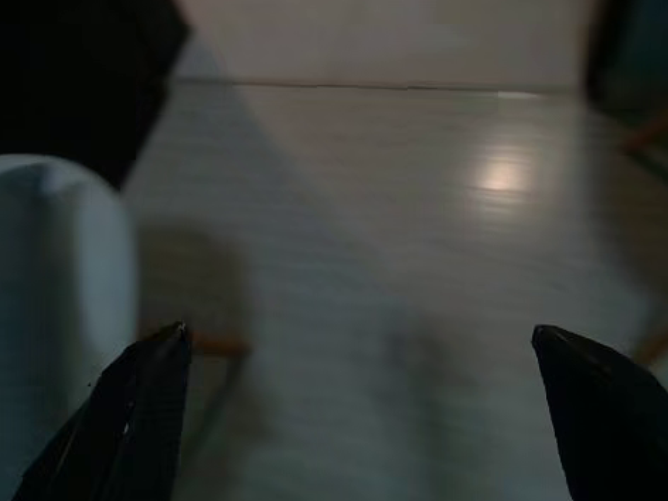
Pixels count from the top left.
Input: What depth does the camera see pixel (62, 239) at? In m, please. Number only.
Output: 0.400
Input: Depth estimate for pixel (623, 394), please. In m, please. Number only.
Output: 0.085
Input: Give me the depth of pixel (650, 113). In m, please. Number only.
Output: 0.869
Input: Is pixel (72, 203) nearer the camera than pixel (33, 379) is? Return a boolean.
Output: false
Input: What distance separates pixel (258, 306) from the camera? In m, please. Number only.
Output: 0.870
